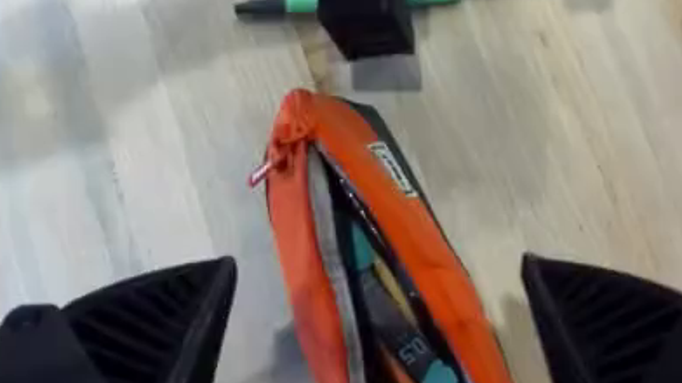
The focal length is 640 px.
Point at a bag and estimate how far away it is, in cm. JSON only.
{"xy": [395, 338], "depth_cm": 34.5}
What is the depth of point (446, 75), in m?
0.401
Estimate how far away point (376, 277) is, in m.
0.353
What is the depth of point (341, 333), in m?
0.296
